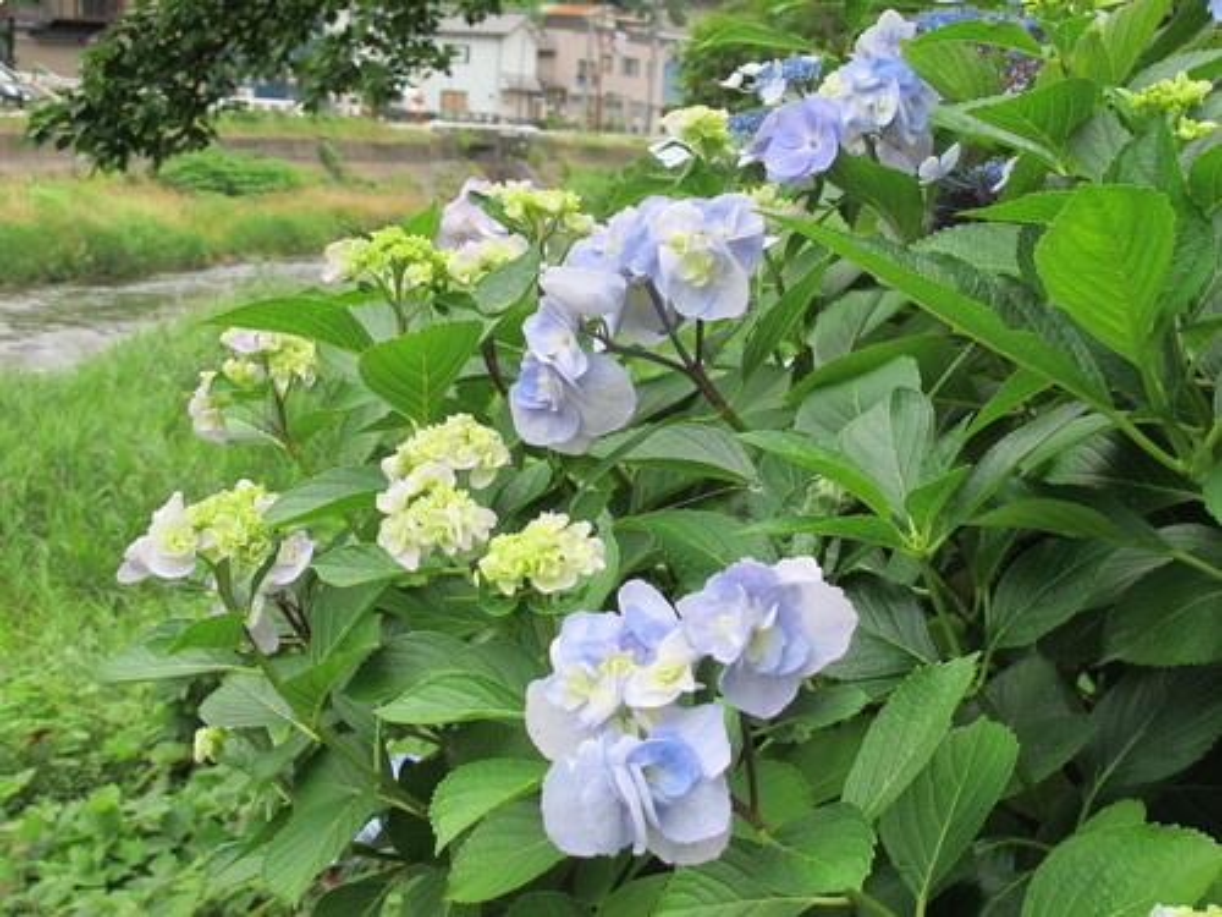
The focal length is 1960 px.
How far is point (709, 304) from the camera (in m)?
0.868
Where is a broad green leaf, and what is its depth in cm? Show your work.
Position in the image: (959, 311)
Endpoints: (790, 223), (1108, 402)
Apparent size = √((1108 − 790)² + (402 − 223)²) = 365 px
Real size ≈ 13.5 cm
Distance = focal length × real size / apparent size = 1960 × 13.5 / 365 = 72.5 cm
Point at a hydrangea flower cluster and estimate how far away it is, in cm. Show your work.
Position in the image: (643, 715)
Endpoints: (548, 830), (815, 563)
Apparent size = √((815 − 548)² + (830 − 563)²) = 378 px
Real size ≈ 12.9 cm
Distance = focal length × real size / apparent size = 1960 × 12.9 / 378 = 66.9 cm
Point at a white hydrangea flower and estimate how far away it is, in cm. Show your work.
Position in the image: (162, 546)
Endpoints: (128, 583), (186, 512)
Apparent size = √((186 − 128)² + (583 − 512)²) = 92 px
Real size ≈ 4.3 cm
Distance = focal length × real size / apparent size = 1960 × 4.3 / 92 = 91.6 cm
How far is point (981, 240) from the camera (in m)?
0.890
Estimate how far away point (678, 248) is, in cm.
86.1
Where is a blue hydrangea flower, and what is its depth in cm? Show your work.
Position in the image: (646, 791)
Endpoints: (543, 817), (729, 764)
Apparent size = √((729 − 543)² + (817 − 764)²) = 193 px
Real size ≈ 6.4 cm
Distance = focal length × real size / apparent size = 1960 × 6.4 / 193 = 65.0 cm
